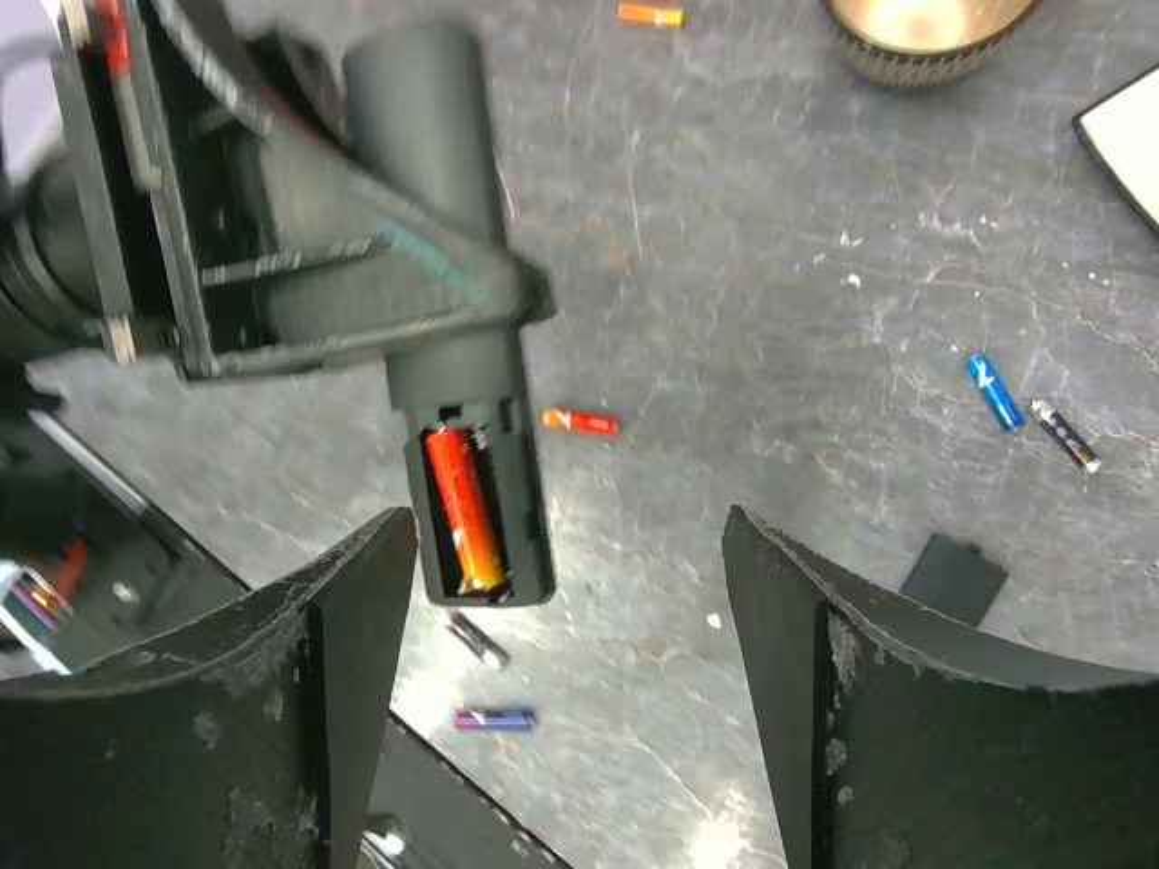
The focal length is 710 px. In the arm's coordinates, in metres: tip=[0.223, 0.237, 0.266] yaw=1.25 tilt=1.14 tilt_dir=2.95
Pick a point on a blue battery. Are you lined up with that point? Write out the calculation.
Blue battery: at (980, 366)
Where the gripper would land if lowered straight down: (687, 572)
Error right in the image: about 0.156 m
Error up in the image: about 0.101 m
Image right, in the arm's axes = (cos(yaw), sin(yaw)) = (cos(1.25), sin(1.25)) = (0.315, 0.949)
Image up, in the arm's axes = (-sin(yaw), cos(yaw)) = (-0.949, 0.315)
Move = error right * image right + error up * image up = 0.156 * (0.315, 0.949) + 0.101 * (-0.949, 0.315) = (-0.047, 0.180) m
Target = tip + move = (0.223, 0.237) + (-0.047, 0.180) = (0.176, 0.417) m
Length of the move = sqrt((-0.047)^2 + 0.180^2) = 0.186 m
Lined up (within 0.02 m)? 0.186 >= 0.02, so no
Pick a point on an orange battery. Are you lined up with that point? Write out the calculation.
Orange battery: at (448, 444)
Where the gripper would land if lowered straight down: (687, 572)
Error right in the image: about -0.036 m
Error up in the image: about 0.024 m
Image right, in the arm's axes = (cos(yaw), sin(yaw)) = (cos(1.25), sin(1.25)) = (0.315, 0.949)
Image up, in the arm's axes = (-sin(yaw), cos(yaw)) = (-0.949, 0.315)
Move = error right * image right + error up * image up = -0.036 * (0.315, 0.949) + 0.024 * (-0.949, 0.315) = (-0.034, -0.027) m
Target = tip + move = (0.223, 0.237) + (-0.034, -0.027) = (0.189, 0.210) m
Length of the move = sqrt((-0.034)^2 + (-0.027)^2) = 0.043 m
Lined up (within 0.02 m)? 0.043 >= 0.02, so no
